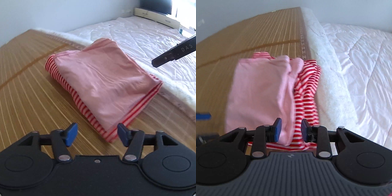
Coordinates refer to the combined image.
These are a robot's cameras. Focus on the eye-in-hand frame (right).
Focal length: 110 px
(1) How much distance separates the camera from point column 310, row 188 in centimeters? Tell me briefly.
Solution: The depth is 3.5 centimeters.
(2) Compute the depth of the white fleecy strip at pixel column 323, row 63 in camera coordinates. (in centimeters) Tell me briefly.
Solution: The depth is 37.5 centimeters.
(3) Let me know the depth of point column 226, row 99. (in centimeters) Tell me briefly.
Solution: That's 35.0 centimeters.
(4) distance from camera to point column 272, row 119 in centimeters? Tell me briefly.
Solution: Somewhere near 21.5 centimeters.
